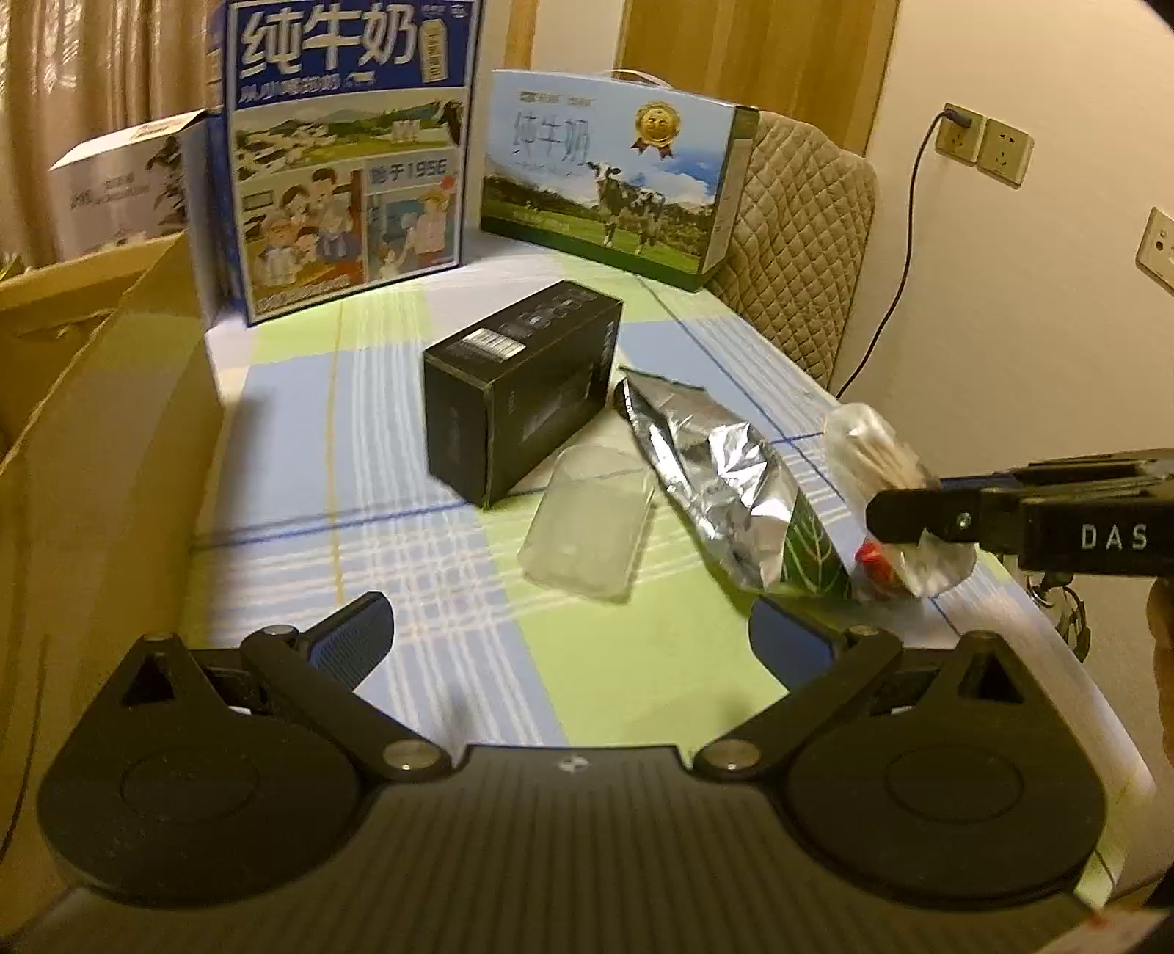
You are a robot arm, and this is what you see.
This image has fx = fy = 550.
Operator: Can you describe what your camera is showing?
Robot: A gripper is open over a table with a blue, green and white checked cloth, holding a black box, a clear plastic case, a shiny foil bag and several cartons, with a padded chair and a wall behind.
Operator: How long does the black box @ (522, 390) measure from end to end?
Robot: 0.139 metres, roughly.
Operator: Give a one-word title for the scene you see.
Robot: Tabletop
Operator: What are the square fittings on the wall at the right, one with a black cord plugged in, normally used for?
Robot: Supplying electrical power
